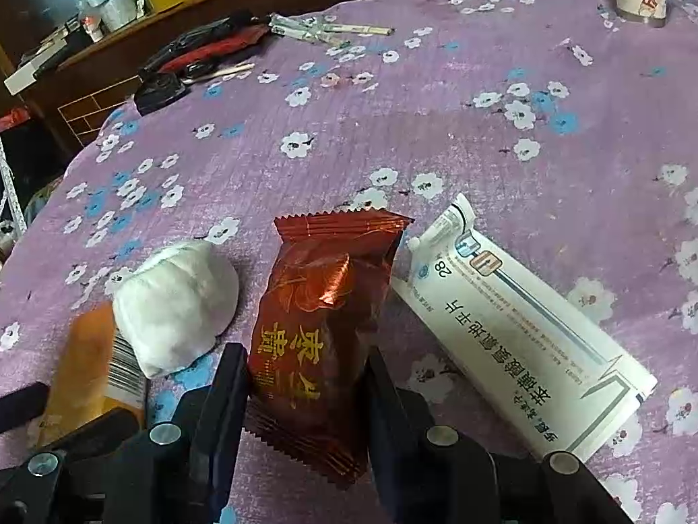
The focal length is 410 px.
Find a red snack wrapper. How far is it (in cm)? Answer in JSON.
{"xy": [323, 330], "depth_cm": 10.2}
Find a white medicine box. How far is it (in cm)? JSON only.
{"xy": [522, 330], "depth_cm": 13.7}
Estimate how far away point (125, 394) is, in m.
0.175
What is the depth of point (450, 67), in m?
0.320
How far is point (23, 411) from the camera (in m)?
0.169
